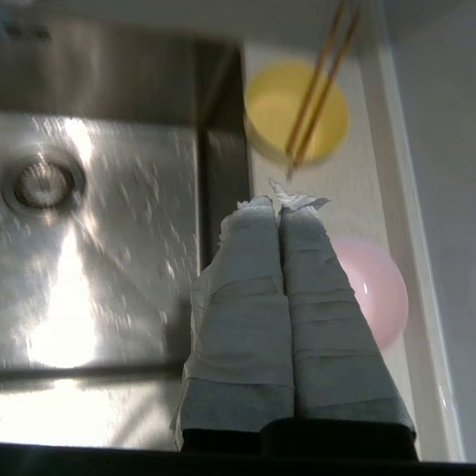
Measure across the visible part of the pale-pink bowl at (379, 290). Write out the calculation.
Actual span ≈ 10.4 cm
Edges: (356, 238), (400, 334)
Span in the image = √((400 - 356)² + (334 - 238)²) = 106 px
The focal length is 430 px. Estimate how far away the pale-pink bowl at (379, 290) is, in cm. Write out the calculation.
Distance from the camera = focal length × actual span / span in the image = 430 × 10.4 / 106 = 42.2 cm
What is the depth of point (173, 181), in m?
0.69
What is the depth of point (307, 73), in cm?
48.3
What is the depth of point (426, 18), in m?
0.47
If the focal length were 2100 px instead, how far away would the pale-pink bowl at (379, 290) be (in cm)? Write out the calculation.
Distance from the camera = focal length × actual span / span in the image = 2100 × 10.4 / 106 = 206.0 cm
